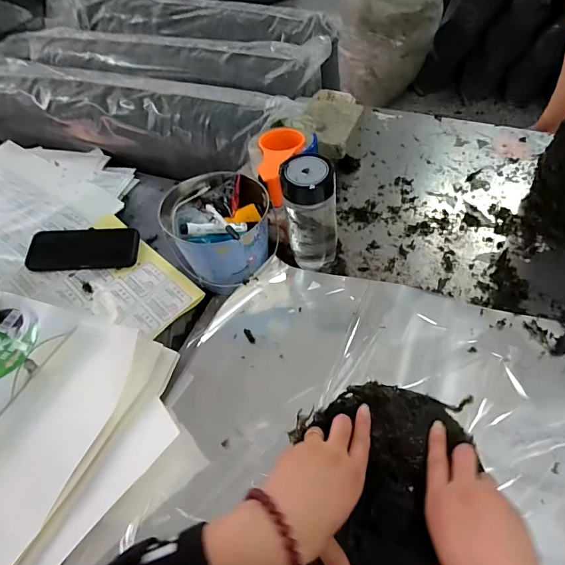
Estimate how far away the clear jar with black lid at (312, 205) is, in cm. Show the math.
Edges: (304, 153), (318, 271)
Real size parallel to the image plane ~ 17.9 cm
Size in pixels = sqrt((318 - 304)**2 + (271 - 153)**2) = 119 px
Focal length ~ 390 px
Distance = focal length * real size / size in pixels = 390 * 17.9 / 119 = 58.7 cm
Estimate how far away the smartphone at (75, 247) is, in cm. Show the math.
Edges: (27, 251), (139, 247)
Real size parallel to the image plane ~ 18.8 cm
Size in pixels = sqrt((139 - 27)**2 + (251 - 247)**2) = 112 px
Distance = focal length * real size / size in pixels = 390 * 18.8 / 112 = 65.5 cm
